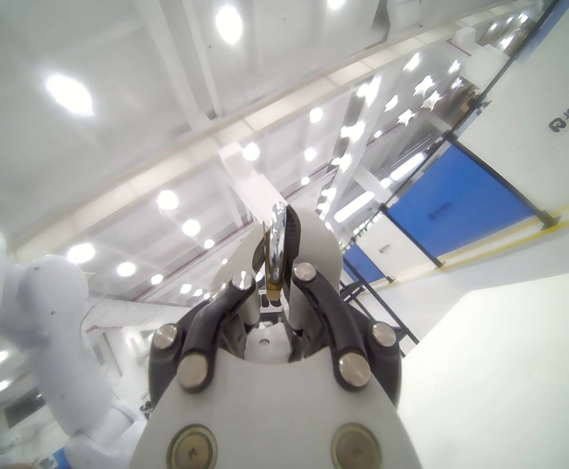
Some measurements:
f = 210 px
Operator: How much extra depth does point column 416, row 44 have over point column 426, row 192, in meters?
Robot: 1.17 metres
Operator: Based on this photo, what's the distance between point column 458, row 407 and point column 416, row 44, in meters?
Robot: 5.45 metres
Operator: Point column 226, row 112 and point column 167, row 15: which is further from the camera?
Robot: point column 226, row 112
Operator: What's the camera's distance to point column 400, row 145, in meters?
Robot: 5.72 metres
Operator: Looking at this photo, what's the depth of point column 458, row 407, in meters?
Robot: 0.29 metres
Operator: camera to point column 449, row 89 distance pls
Use meters.
Robot: 4.71 metres
Operator: How much distance lies between point column 167, row 15 and point column 449, row 89, point to point, in meters?
Robot: 5.93 metres
